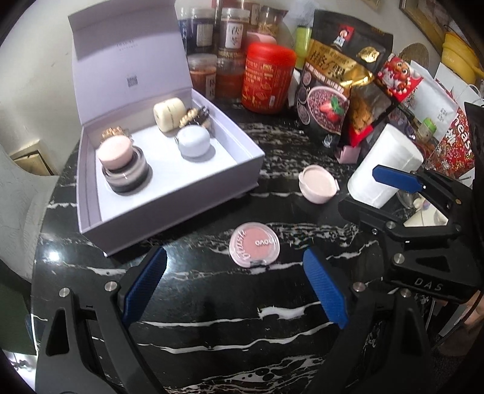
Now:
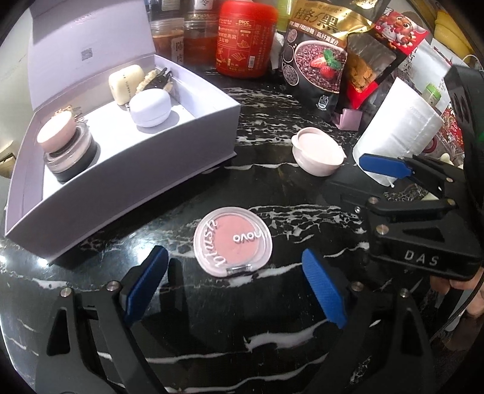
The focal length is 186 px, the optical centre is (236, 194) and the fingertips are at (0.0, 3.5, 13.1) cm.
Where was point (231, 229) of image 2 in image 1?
[254, 236]
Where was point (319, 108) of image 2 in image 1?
[324, 145]
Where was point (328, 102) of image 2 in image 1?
[332, 141]
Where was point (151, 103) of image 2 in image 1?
[196, 140]
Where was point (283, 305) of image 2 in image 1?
[285, 289]
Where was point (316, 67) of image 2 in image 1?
[324, 111]
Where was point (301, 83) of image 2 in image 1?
[311, 123]
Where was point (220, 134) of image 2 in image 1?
[250, 173]
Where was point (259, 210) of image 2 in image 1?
[273, 226]
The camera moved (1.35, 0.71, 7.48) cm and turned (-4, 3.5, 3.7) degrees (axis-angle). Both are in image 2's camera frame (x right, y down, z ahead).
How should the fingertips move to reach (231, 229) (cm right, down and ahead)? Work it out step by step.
In image 1: (254, 236)
Lens distortion: small
Corrected for the turn = (254, 236) rotated by (4, -3.5, -3.7) degrees = (245, 222)
Disparity in x = 245 - 231 = 14 px
Pixels from centre = 245 - 236 = 9 px
Depth = (focal length * move right - pixels from centre * move ahead) / disparity = (186 * 1.35 - 9 * 7.48) / 14 = (251.1 - 67.32) / 14 = 183.78 / 14 = 13.1 cm
Right of the camera = (x - centre x) * depth / focal length = (231 - 236) * 13.1 / 186 = -0.4 cm
Down from the camera = (y - centre y) * depth / focal length = (229 - 194) * 13.1 / 186 = 2.5 cm
Offset = (right, down, depth) - fingertips = (-0.4, 2.5, 13.1) - (0.0, 3.5, 13.1) = (-0.4, -1.0, 0.0) cm
Would the fingertips close on that exact spot? yes
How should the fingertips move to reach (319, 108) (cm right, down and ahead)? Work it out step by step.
In image 1: (324, 145)
Lens distortion: too large to triangulate
Depth: about 24.9 cm
Right of the camera: about 13.0 cm
Down from the camera: about -13.4 cm
Offset = (right, down, depth) - fingertips = (13.0, -13.4, 24.9) - (0.0, 3.5, 13.1) = (13.0, -16.9, 11.8) cm
Would the fingertips close on that exact spot? no
